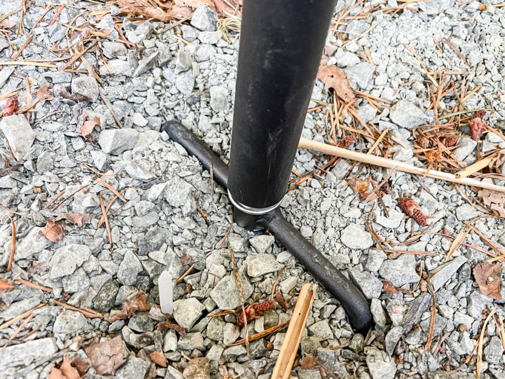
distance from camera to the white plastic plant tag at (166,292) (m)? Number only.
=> 0.40
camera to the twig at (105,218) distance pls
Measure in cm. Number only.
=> 45
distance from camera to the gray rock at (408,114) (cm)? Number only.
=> 53
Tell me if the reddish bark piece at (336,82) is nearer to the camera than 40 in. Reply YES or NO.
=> YES.
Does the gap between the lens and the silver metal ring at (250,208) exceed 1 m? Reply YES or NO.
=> NO.
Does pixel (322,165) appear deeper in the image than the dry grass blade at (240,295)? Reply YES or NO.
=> YES.
